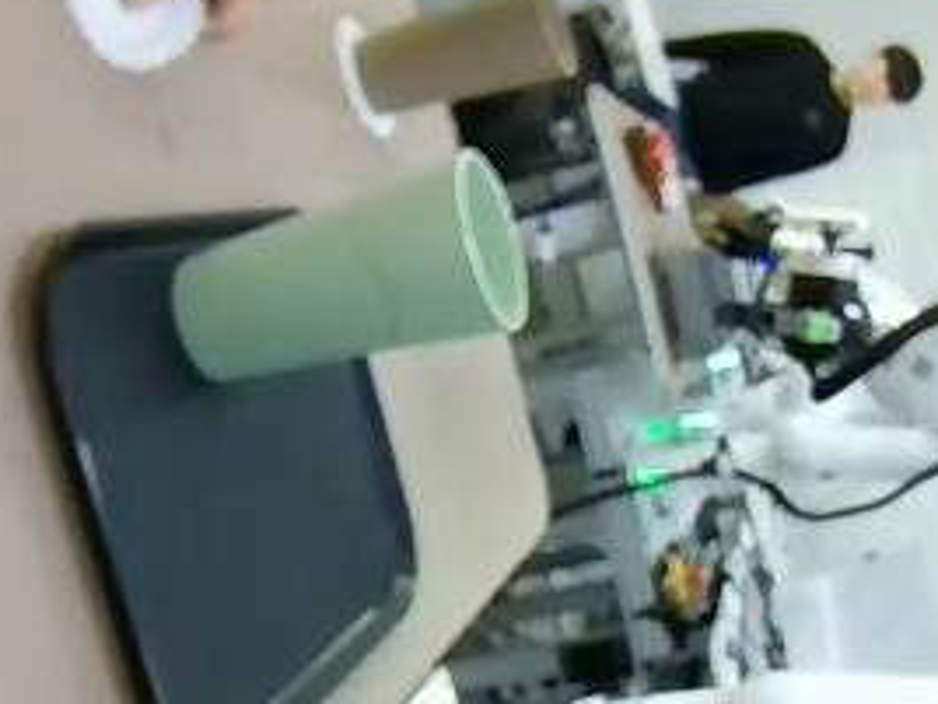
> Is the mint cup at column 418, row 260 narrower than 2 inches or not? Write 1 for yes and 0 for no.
0
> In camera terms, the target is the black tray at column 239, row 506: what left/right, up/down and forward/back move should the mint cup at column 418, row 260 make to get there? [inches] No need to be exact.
Left 3 inches; down 4 inches; forward 3 inches
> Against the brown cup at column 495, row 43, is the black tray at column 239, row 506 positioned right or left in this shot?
Left
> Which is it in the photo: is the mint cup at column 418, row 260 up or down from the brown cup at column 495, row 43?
Down
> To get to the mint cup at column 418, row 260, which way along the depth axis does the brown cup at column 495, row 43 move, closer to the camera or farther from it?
Closer
